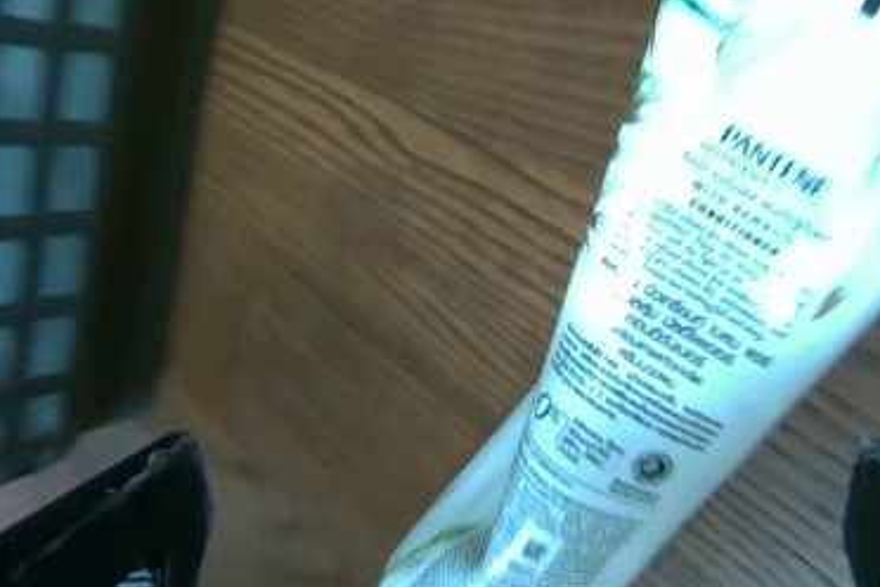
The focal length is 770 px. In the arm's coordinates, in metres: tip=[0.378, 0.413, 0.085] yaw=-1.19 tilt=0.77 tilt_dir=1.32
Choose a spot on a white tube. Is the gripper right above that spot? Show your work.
White tube: pixel (852, 93)
Where the gripper would land: (710, 390)
Offset right in the image ≈ 0.022 m
Offset up in the image ≈ 0.053 m
Image right, in the arm's axes = (cos(yaw), sin(yaw)) = (cos(-1.19), sin(-1.19)) = (0.372, -0.928)
Image up, in the arm's axes = (-sin(yaw), cos(yaw)) = (0.928, 0.372)
Move = offset right * image right + offset up * image up = 0.022 * (0.372, -0.928) + 0.053 * (0.928, 0.372) = (0.057, -0.001) m
Goal = tip + move = (0.378, 0.413) + (0.057, -0.001) = (0.435, 0.412) m
Length of the move = sqrt(0.057^2 + (-0.001)^2) = 0.057 m
Lined up (within 0.02 m)? 0.057 >= 0.02, so no
